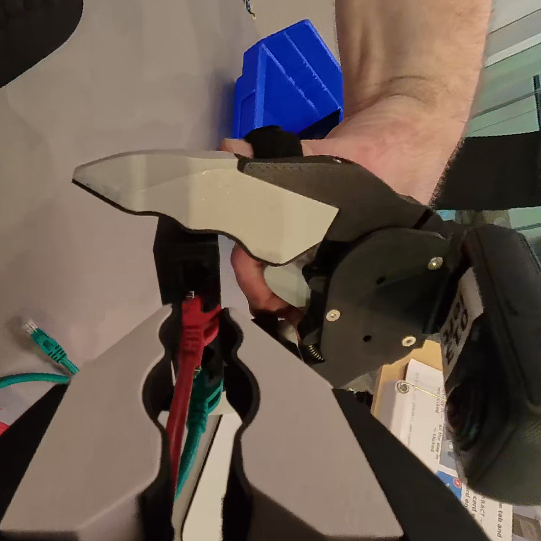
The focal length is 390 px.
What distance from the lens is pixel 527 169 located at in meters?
1.248

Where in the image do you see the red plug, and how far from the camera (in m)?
(194, 329), 0.136 m

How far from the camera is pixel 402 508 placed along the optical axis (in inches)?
2.60

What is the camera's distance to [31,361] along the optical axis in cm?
26.4

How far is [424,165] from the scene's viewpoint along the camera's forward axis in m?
0.211

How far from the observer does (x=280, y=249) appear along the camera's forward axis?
15.7 cm

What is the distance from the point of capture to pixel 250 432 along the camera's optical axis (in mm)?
77

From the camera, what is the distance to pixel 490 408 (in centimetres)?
11.8

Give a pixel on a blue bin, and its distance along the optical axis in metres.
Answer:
[284, 82], 0.573 metres

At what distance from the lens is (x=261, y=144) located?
16.4 centimetres

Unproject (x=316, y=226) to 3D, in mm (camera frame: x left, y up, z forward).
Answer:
(-15, 13, 157)
